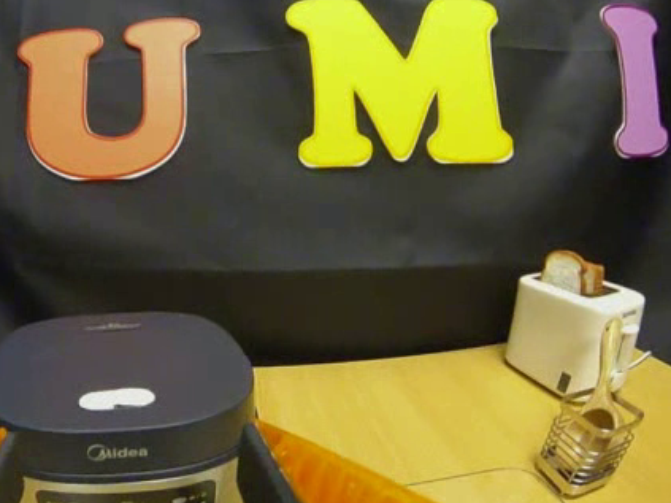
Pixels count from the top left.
Between the spot at (383, 208) and the rice cooker at (116, 433), the object deeper in the scene is the spot at (383, 208).
The spot at (378, 56) is at a depth of 27.4 in.
From the viewpoint of this photo, the spot at (308, 243) is 29.4 in away.
